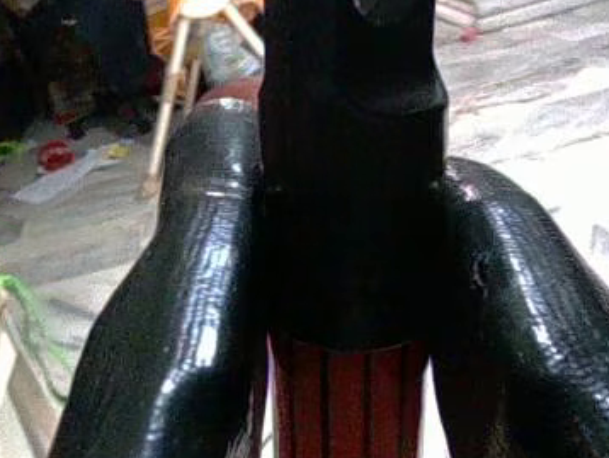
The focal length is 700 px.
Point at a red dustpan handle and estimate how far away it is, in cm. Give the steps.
Pixel: (344, 441)
Edges: (278, 441), (419, 441)
Size in pixels = 419 - 278 = 141 px
True size ~ 1.9 cm
Depth = focal length * true size / size in pixels = 700 * 1.9 / 141 = 9.4 cm
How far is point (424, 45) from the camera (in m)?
0.07
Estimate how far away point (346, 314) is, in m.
0.08
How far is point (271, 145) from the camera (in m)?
0.08
